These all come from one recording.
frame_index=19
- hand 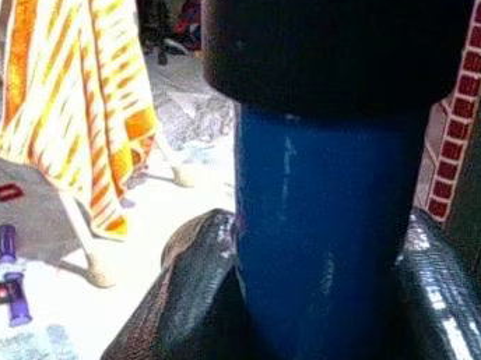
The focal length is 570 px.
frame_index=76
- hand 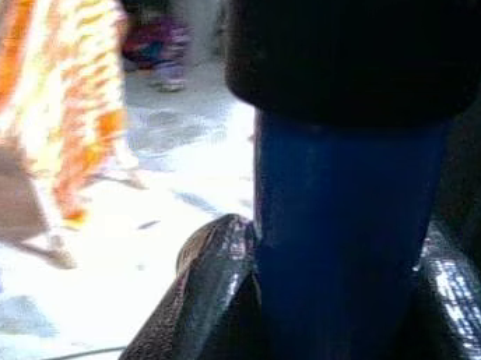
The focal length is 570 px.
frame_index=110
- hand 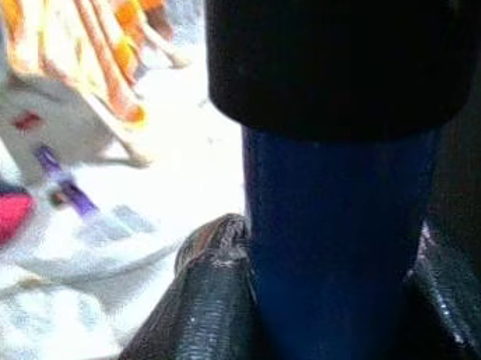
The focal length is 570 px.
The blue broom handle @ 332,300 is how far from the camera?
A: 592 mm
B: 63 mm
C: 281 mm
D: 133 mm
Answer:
B
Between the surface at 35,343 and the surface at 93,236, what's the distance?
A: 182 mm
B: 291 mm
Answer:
B
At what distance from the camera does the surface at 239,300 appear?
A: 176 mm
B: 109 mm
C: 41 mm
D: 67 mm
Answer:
D
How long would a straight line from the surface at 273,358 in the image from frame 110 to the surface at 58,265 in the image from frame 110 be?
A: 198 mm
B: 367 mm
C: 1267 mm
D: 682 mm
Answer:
C
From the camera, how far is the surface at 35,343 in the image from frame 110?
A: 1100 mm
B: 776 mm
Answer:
A
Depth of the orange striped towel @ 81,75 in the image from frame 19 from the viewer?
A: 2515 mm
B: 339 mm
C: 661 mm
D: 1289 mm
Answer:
D
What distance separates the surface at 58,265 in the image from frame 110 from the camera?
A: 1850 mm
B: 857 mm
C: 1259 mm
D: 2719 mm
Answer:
C
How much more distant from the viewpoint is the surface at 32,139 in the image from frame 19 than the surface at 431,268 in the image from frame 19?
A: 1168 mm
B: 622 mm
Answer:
A
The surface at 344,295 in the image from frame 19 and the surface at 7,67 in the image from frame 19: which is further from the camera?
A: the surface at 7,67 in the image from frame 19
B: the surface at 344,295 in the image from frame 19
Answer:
A
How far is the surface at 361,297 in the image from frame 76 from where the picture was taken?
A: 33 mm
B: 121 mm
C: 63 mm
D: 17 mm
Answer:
C
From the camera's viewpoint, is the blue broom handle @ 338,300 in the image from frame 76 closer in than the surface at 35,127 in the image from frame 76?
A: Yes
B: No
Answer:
A
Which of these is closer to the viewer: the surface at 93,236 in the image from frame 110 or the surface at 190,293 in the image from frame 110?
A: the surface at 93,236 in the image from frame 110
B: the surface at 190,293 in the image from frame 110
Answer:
B
